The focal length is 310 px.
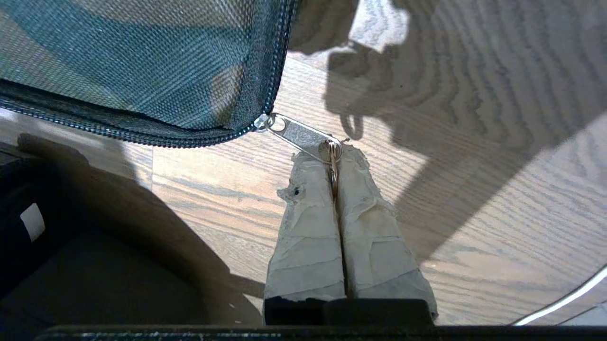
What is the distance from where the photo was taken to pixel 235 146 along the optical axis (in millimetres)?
333

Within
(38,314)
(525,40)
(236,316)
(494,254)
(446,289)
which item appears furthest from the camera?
(236,316)

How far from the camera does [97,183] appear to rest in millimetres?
394

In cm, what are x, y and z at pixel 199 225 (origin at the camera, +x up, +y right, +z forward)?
(-7.3, -14.6, 42.6)

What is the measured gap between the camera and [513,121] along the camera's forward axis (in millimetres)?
276

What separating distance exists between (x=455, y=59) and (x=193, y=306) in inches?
17.72

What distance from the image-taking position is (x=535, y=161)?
0.30 metres

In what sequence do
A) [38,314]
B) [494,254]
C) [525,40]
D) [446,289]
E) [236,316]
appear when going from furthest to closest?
[236,316], [446,289], [494,254], [38,314], [525,40]

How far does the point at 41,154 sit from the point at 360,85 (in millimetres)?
389

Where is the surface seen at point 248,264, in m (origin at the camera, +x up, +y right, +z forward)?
(-0.140, -0.086, 0.470)

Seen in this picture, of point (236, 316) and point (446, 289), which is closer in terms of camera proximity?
point (446, 289)

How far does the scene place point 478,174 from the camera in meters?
0.32

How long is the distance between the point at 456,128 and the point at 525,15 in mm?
100

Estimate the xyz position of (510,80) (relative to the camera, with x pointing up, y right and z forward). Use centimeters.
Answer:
(7.8, 17.4, 25.5)

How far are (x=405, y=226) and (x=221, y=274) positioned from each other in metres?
0.30

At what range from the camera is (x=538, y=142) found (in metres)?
0.28

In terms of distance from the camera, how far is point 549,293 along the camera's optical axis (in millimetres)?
407

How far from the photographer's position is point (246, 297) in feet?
1.76

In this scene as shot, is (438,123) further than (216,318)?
No

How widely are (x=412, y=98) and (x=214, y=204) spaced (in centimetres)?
26.7

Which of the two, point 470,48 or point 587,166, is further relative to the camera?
point 587,166

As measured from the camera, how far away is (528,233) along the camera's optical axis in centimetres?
35.1

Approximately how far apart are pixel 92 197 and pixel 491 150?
19.18 inches
